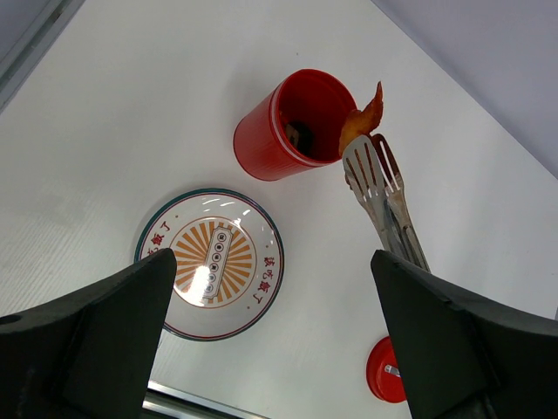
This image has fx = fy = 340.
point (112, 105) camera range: 42.4 cm
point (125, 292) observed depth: 9.9 cm
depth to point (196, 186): 46.4 cm
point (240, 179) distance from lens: 49.0 cm
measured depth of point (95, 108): 41.6 cm
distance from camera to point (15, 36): 38.7 cm
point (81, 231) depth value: 40.4 cm
